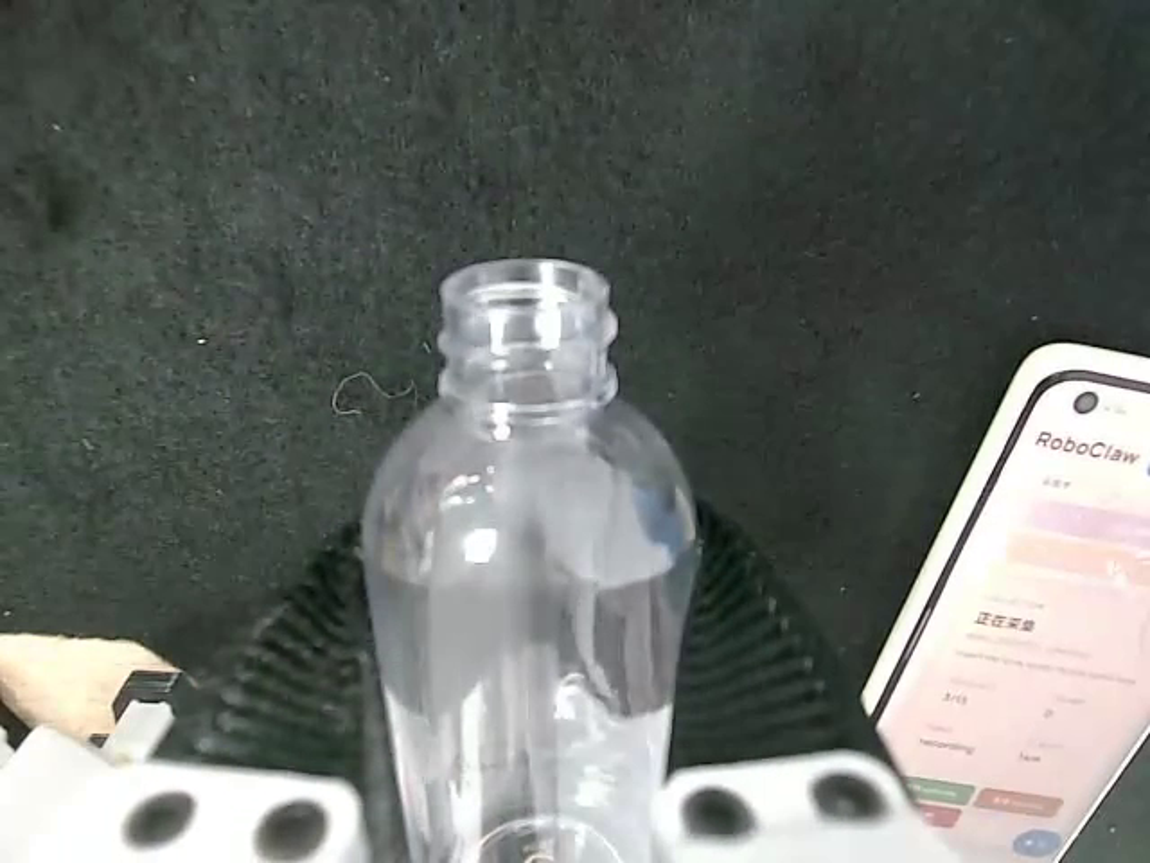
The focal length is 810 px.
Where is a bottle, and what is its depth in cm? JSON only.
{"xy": [532, 549], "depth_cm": 10.5}
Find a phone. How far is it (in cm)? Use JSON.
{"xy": [1008, 691], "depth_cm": 19.5}
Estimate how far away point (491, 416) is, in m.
0.107
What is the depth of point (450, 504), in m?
0.107
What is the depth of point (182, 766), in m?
0.080
